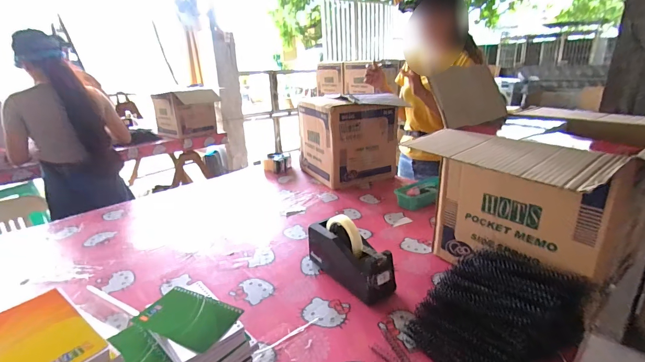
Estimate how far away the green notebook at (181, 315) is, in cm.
44.5
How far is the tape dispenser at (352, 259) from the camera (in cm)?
68.3
